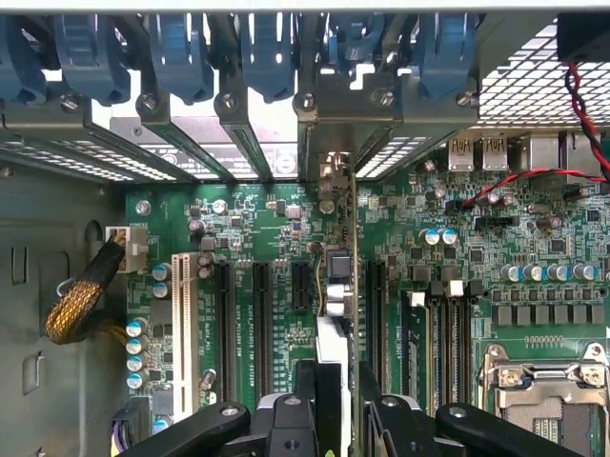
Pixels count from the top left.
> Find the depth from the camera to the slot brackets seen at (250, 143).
approx. 4.7 inches
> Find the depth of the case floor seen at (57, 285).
approx. 6.3 inches
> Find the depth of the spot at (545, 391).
approx. 7.9 inches
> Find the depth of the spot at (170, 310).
approx. 8.0 inches
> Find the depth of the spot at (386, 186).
approx. 8.2 inches
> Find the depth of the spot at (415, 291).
approx. 7.5 inches
